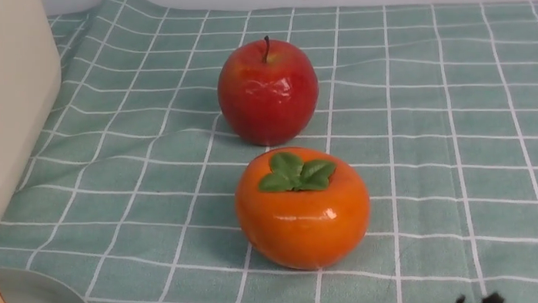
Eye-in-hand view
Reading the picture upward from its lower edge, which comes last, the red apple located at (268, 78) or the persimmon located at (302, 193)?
The red apple
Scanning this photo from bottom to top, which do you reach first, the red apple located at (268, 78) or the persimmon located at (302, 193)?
The persimmon
